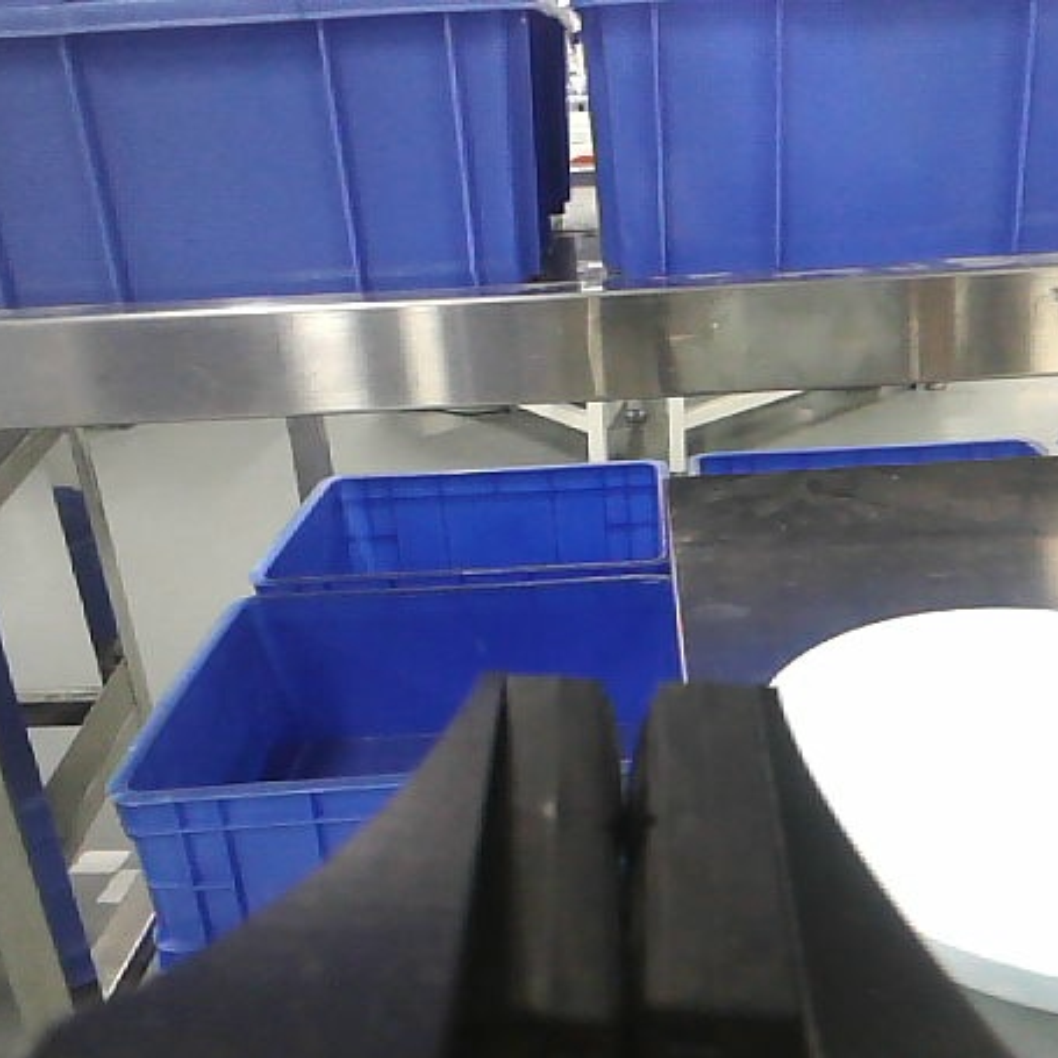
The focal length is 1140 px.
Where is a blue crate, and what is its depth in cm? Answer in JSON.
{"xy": [319, 696], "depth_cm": 116.4}
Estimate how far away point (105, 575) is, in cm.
146.0
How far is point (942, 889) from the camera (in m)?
0.310
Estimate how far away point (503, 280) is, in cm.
65.0
